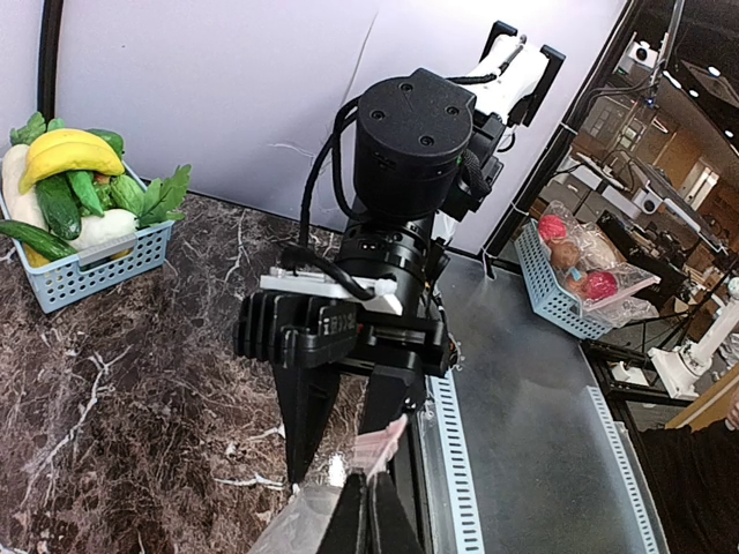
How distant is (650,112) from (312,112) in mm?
687

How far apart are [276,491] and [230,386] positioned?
0.134 m

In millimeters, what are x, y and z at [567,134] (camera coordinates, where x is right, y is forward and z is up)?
(402, 660, 278)

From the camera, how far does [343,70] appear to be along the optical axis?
24.23 inches

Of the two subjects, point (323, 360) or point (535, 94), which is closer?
point (323, 360)

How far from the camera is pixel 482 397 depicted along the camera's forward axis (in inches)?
21.91

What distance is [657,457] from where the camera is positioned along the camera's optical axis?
0.599m

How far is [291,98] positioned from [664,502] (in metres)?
1.013

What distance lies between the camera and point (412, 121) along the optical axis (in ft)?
0.583

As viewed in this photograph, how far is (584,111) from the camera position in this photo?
24.66 inches

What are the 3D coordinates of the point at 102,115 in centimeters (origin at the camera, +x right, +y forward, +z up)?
(-51.6, 63.2, 32.5)

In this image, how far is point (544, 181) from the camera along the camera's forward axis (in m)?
0.729

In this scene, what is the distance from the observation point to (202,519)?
30.6 centimetres

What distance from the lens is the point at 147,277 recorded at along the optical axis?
0.495 metres

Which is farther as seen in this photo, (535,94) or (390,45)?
(390,45)

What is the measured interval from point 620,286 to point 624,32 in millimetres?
505

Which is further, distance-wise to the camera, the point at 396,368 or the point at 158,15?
the point at 158,15
